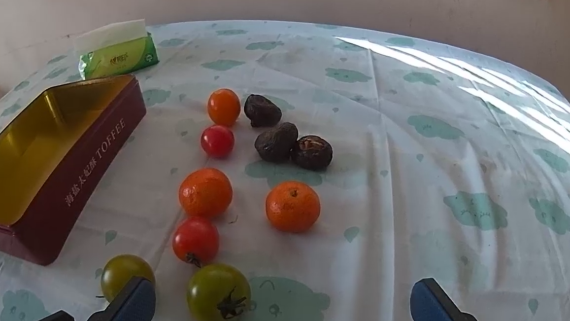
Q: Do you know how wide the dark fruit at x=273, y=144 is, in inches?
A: 1.5 inches.
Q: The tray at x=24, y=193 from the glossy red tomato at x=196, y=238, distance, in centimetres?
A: 24.4 centimetres.
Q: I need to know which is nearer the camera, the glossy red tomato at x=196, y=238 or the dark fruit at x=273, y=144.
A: The glossy red tomato.
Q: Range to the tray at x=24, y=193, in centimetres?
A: 24.9 centimetres.
